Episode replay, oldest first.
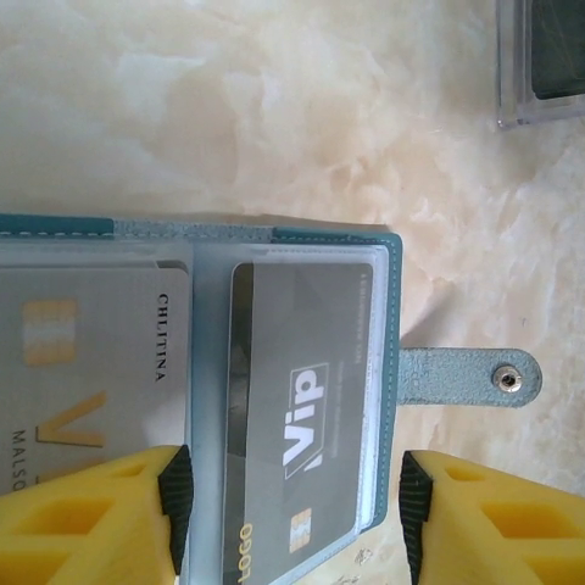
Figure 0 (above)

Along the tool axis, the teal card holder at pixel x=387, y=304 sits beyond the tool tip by 7.1cm.
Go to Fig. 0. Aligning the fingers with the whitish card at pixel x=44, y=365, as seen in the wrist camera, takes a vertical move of 2.5cm up.
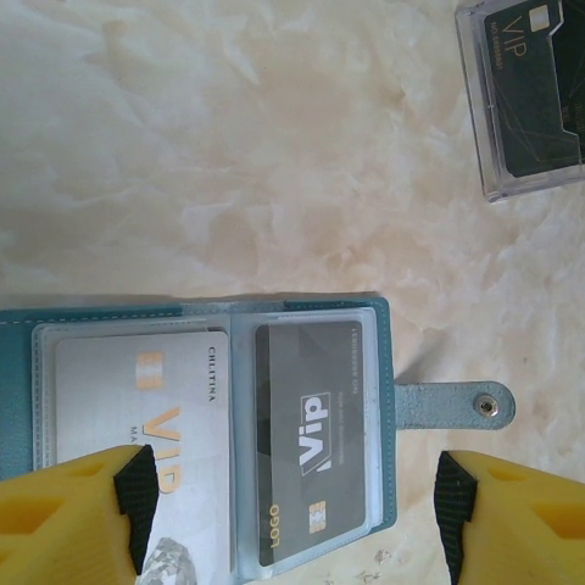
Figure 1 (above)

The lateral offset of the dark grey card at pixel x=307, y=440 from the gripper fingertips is 0.4cm right.
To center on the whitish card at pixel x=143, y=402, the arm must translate left.
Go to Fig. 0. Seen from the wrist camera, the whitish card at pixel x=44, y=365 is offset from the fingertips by 4.3cm left.
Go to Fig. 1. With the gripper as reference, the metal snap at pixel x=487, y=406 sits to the right.
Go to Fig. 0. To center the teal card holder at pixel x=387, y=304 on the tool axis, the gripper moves 3.0cm right and 0.1cm up.
